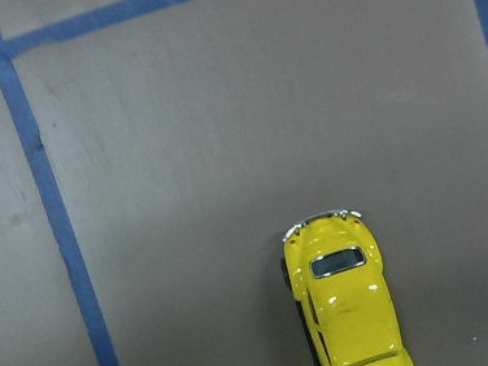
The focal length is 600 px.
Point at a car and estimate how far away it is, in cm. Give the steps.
Pixel: (331, 262)
Edge pixels: (305, 333), (392, 305)
Size in the image = √((392 - 305)² + (333 - 305)²) = 91 px
Physical size ≈ 4.3 cm
Depth = focal length · physical size / size in the image = 600 · 4.3 / 91 = 28.4 cm
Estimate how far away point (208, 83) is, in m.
0.282
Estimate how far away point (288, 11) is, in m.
0.279
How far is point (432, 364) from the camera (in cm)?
30.3
